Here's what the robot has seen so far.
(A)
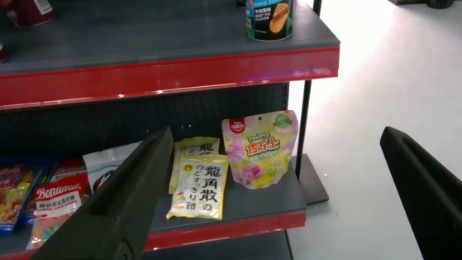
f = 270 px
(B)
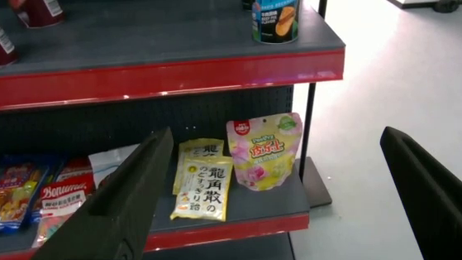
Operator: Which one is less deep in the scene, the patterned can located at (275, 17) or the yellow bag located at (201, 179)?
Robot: The patterned can.
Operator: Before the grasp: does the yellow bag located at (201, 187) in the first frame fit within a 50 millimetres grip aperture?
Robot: Nope.
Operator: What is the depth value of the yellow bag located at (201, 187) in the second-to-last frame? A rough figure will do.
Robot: 697 millimetres.
